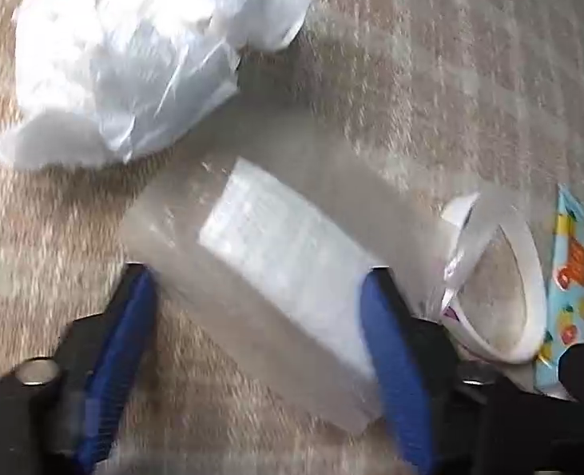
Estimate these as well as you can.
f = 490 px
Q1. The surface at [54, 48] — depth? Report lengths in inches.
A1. about 3.4 inches

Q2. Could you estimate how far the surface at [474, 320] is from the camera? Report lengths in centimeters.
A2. about 18.4 centimeters

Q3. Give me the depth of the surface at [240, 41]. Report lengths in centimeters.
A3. about 10.8 centimeters

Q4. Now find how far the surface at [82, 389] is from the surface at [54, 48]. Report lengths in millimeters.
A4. about 66 millimeters

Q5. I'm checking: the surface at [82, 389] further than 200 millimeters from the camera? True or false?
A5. false

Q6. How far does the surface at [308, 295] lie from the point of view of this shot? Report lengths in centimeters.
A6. about 12.7 centimeters

